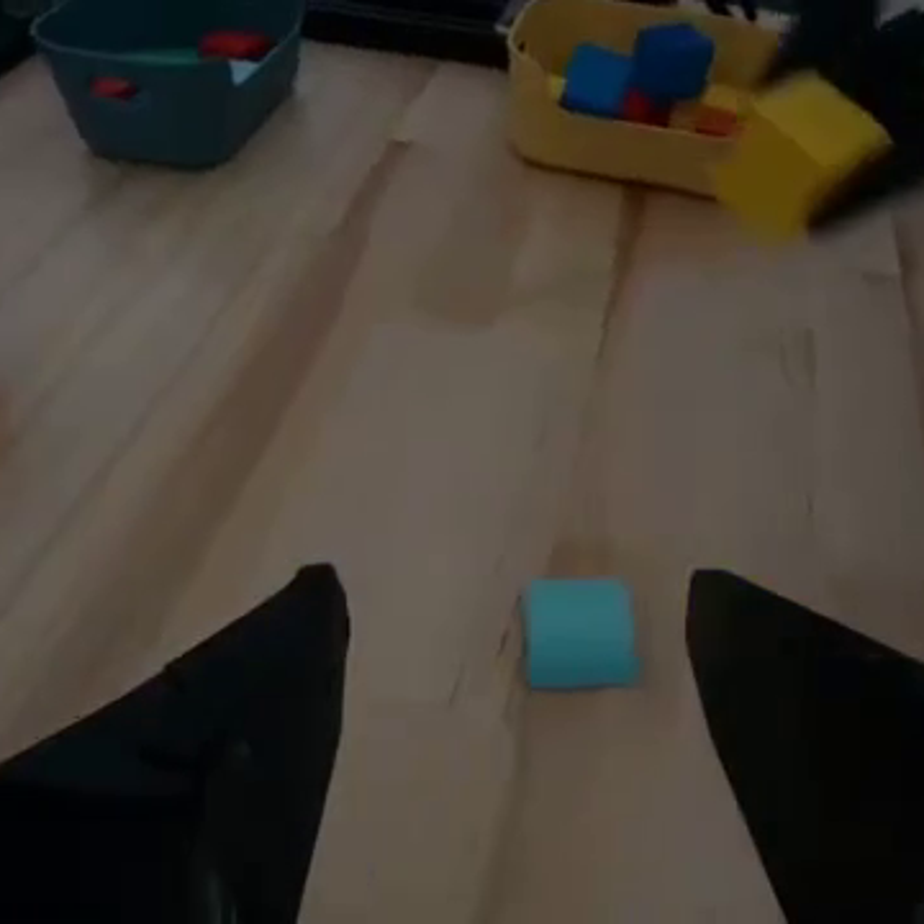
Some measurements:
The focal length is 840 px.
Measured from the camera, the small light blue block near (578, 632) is 24.2 cm away.
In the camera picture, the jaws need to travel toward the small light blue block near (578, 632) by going down.
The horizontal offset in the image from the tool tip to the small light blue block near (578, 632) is 2.5 cm to the right.
